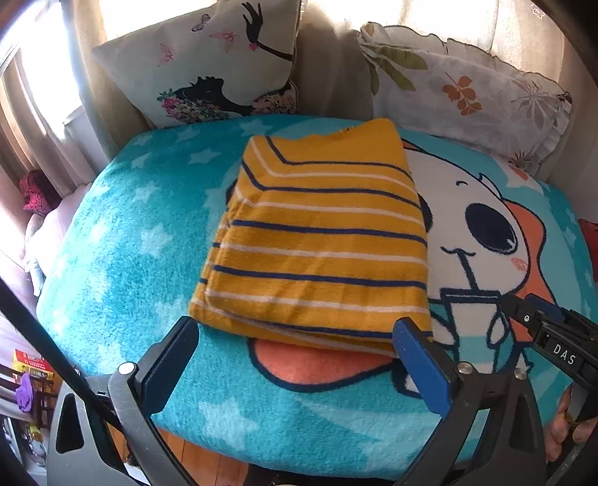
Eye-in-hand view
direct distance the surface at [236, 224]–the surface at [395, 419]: 22.8 cm
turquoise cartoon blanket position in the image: [123, 239]
